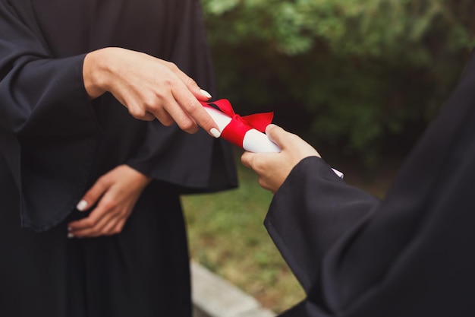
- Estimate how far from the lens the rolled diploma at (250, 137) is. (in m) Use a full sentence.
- The rolled diploma at (250, 137) has a depth from the camera of 1.13 meters.
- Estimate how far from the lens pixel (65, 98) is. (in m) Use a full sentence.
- Pixel (65, 98) has a depth from the camera of 1.28 meters.
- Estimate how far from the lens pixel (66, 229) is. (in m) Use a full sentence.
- Pixel (66, 229) has a depth from the camera of 1.47 meters.
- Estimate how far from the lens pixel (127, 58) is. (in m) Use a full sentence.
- Pixel (127, 58) has a depth from the camera of 1.19 meters.
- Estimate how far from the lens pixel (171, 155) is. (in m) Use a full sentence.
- Pixel (171, 155) has a depth from the camera of 1.52 meters.
